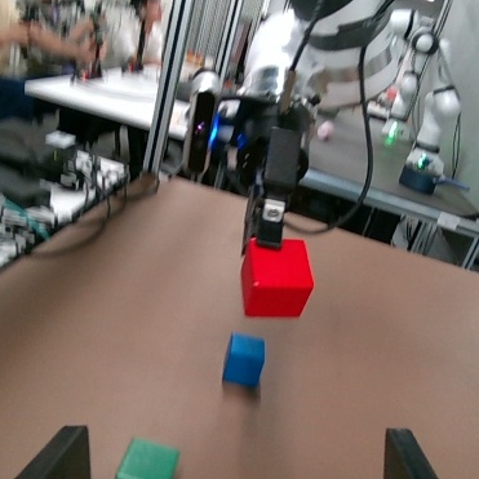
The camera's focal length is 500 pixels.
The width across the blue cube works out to fifty-two millimetres.
